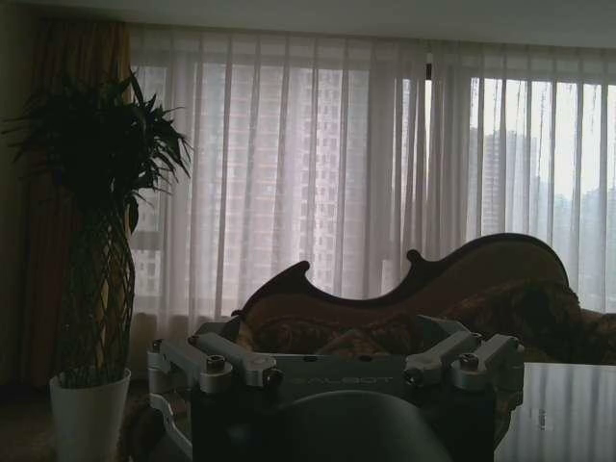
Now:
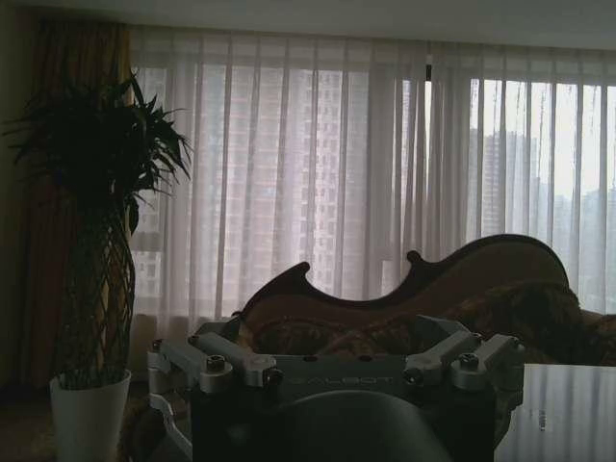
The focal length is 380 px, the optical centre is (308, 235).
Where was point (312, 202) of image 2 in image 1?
[312, 201]
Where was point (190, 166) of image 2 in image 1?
[189, 165]
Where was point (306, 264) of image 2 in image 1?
[306, 263]
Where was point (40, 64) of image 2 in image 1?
[40, 62]
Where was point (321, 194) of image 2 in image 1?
[321, 193]
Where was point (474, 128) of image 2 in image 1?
[474, 127]
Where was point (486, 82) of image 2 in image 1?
[486, 81]
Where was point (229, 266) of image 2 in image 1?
[229, 265]
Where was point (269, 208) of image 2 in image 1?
[268, 207]
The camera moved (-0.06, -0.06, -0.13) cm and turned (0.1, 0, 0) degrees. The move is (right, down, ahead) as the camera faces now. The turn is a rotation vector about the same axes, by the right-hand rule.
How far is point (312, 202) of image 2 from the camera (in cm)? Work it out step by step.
In image 1: (312, 201)
Lens distortion: small
Without the rotation = (312, 201) rotated by (-0.1, 0, 0) degrees = (312, 202)
Parallax in x = 312 - 312 = 0 px, too small to triangulate
Depth by eye ~ 244.6 cm
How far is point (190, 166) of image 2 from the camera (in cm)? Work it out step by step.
In image 1: (189, 165)
Lens distortion: small
Without the rotation = (189, 165) rotated by (-0.1, 0, 0) degrees = (189, 166)
Parallax in x = 189 - 190 = -1 px, too small to triangulate
Depth by eye ~ 242.1 cm
